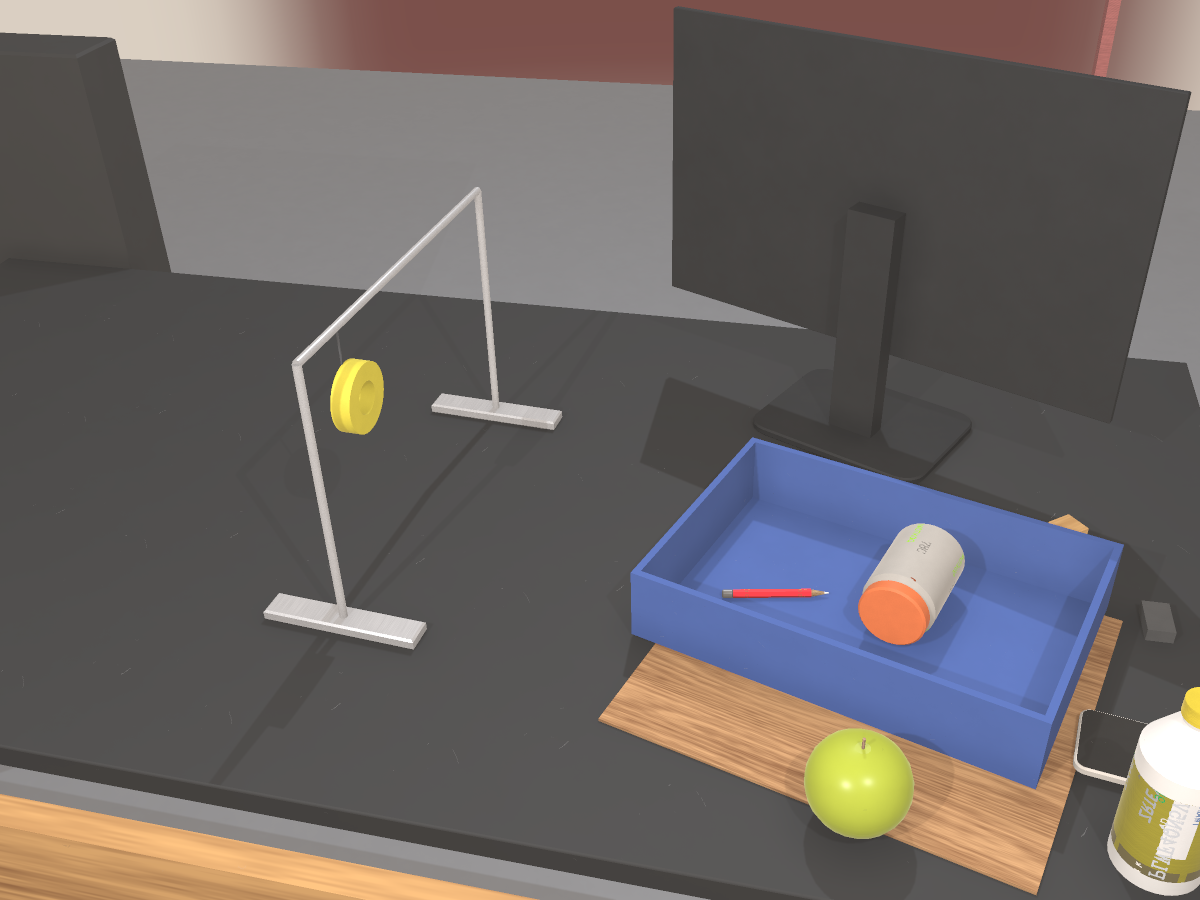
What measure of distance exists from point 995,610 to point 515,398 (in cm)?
64.5

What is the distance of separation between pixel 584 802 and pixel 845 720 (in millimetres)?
241

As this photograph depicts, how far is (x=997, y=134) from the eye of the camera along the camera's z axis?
1.195m

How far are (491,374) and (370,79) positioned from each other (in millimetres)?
4616

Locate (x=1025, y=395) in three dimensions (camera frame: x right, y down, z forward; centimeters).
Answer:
(45.2, -5.8, 130.5)

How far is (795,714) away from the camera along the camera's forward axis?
1.078 metres

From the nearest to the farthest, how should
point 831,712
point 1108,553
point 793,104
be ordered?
1. point 831,712
2. point 1108,553
3. point 793,104

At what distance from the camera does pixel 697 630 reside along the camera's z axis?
1120mm

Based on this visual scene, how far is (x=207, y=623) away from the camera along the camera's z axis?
120.4 centimetres

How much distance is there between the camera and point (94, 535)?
132.8 cm

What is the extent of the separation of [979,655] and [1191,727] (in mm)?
278

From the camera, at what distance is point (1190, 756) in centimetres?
85.8

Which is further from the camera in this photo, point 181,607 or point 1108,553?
point 181,607

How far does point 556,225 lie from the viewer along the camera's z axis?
4.230 meters

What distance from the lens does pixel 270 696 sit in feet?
3.667

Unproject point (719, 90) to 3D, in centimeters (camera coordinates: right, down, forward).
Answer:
(13.3, -40.2, 137.3)

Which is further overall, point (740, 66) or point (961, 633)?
point (740, 66)

